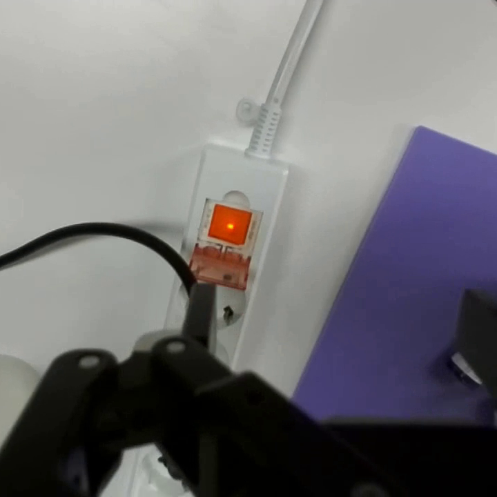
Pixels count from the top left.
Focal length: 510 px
How wide is the orange switch, so I know how far to open the claw? A rough figure will do. Tell me briefly.

In reality, the orange switch is 2 centimetres wide.

